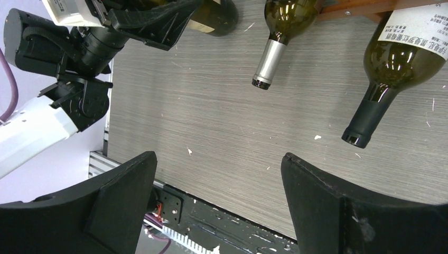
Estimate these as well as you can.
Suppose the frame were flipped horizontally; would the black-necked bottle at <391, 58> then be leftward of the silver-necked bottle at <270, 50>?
Yes.
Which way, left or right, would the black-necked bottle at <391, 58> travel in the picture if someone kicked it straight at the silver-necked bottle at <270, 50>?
Left.
